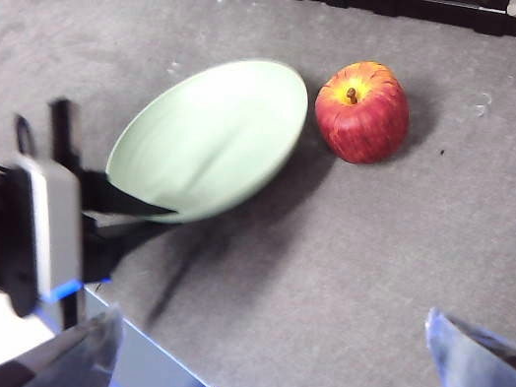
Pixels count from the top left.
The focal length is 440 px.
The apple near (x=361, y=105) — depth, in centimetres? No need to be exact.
32 cm
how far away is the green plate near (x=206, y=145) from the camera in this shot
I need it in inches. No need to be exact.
17 in
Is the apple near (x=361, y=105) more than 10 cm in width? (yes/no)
No
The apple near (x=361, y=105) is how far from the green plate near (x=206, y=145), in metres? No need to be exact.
0.17 m
